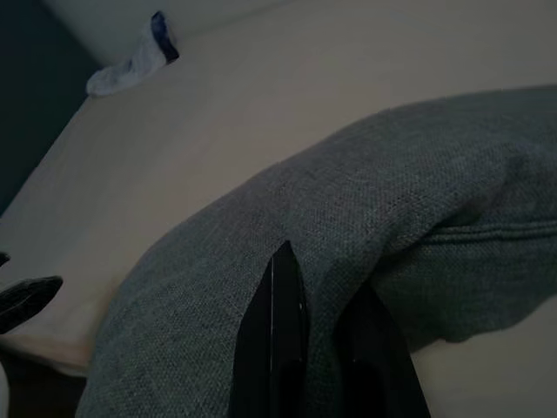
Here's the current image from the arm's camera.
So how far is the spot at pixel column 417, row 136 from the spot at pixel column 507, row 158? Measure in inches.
approx. 1.3 in
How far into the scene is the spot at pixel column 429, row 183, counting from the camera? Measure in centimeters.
approx. 8.8 cm
